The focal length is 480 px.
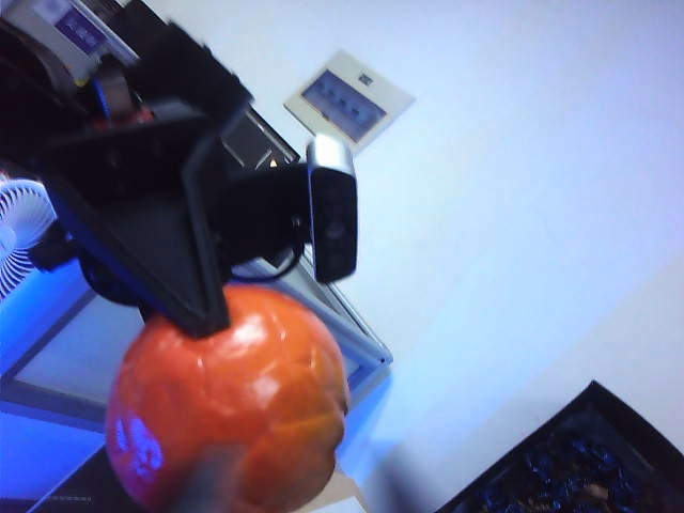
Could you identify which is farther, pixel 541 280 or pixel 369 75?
pixel 369 75

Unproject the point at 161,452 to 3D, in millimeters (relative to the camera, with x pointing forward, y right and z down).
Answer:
(128, -49, 52)

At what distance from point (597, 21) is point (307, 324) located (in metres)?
1.207

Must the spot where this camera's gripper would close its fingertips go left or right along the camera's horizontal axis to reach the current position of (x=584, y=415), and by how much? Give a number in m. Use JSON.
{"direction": "right", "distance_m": 0.365}

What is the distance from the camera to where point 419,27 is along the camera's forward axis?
131.6 cm

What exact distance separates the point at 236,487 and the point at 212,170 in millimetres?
110

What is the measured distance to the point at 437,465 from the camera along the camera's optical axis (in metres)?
0.852

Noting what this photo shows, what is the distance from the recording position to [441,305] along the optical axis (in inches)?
38.58

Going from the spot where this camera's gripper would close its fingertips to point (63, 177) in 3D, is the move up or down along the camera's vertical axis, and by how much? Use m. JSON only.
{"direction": "up", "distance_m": 0.062}

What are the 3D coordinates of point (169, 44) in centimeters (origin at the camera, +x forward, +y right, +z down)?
(24.7, -9.0, -10.6)

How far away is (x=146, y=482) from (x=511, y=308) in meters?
0.863

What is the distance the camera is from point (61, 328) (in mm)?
514

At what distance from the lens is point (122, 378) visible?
14.0 cm

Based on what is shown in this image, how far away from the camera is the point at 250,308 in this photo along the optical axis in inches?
5.82

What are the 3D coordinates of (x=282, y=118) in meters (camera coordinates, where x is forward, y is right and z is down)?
(1.369, -0.184, -0.385)

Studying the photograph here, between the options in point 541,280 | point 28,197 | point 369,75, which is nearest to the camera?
point 28,197

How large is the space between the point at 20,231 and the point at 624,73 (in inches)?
42.82

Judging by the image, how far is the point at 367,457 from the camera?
91.4 cm

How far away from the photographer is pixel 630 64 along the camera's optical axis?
1003 mm

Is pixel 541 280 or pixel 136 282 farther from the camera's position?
pixel 541 280

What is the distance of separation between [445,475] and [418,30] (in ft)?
3.582

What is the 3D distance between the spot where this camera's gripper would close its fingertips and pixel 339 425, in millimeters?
58

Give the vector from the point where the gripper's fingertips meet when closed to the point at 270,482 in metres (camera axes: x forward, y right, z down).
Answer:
(0.037, -0.012, 0.025)

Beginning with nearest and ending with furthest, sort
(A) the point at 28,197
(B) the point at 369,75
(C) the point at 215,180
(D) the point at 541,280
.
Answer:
1. (C) the point at 215,180
2. (A) the point at 28,197
3. (D) the point at 541,280
4. (B) the point at 369,75

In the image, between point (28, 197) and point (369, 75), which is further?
point (369, 75)

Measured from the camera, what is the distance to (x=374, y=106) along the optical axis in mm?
1260

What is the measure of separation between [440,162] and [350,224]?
93.2cm
